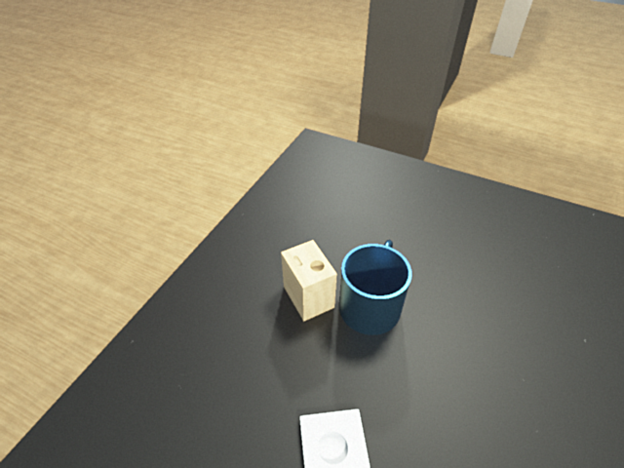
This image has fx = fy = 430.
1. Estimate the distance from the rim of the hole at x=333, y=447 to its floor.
Approx. 0.8 cm
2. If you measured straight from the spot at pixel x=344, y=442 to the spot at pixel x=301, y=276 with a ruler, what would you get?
Approx. 19.4 cm
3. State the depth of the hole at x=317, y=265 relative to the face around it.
Approx. 1.1 cm
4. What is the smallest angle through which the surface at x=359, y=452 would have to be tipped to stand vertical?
Approx. 90 degrees
